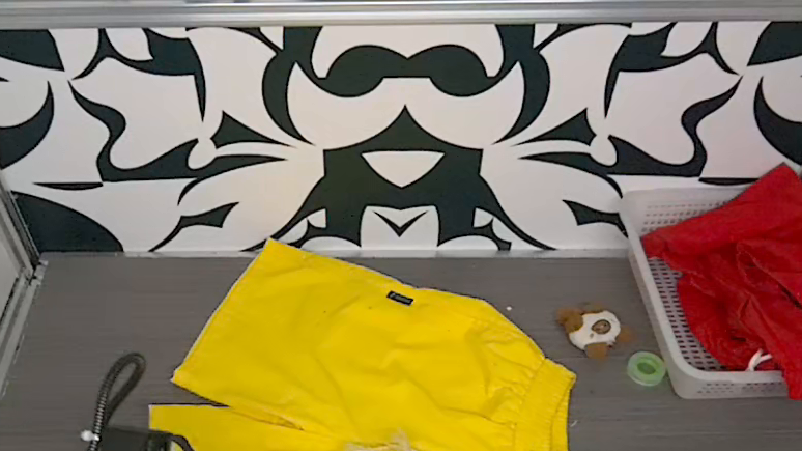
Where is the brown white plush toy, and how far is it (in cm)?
(594, 332), 110.9 cm
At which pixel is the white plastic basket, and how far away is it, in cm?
(652, 209), 119.9 cm
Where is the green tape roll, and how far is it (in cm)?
(648, 368), 109.8 cm
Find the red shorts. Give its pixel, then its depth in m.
(763, 273), 1.068 m
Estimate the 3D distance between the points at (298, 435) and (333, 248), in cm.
39.1
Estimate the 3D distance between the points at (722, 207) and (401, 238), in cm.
49.5
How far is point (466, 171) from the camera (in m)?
1.17
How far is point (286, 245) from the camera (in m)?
1.26
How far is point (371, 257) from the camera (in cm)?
127.9
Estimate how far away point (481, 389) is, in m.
1.07
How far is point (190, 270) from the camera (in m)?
1.25
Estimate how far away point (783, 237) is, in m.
1.14
